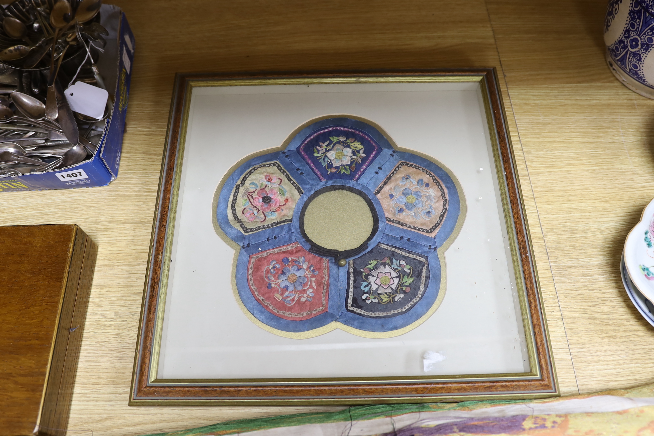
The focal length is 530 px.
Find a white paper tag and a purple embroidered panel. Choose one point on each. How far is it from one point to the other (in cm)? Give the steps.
White paper tag: at (87, 99), depth ≈ 68.1 cm
Purple embroidered panel: at (338, 152), depth ≈ 71.4 cm
Difference across the image ≈ 32.9 cm
Depth difference = 71.4 - 68.1 = 3.3 cm
Total distance = √(difference across the image² + depth difference²) = √(32.9² + 3.3²) = 33.1 cm
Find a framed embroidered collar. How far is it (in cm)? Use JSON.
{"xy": [339, 245], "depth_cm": 66.5}
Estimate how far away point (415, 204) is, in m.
0.686
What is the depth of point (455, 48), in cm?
79.4
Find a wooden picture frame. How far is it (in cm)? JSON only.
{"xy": [338, 385], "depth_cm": 59.7}
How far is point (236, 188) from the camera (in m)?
0.695
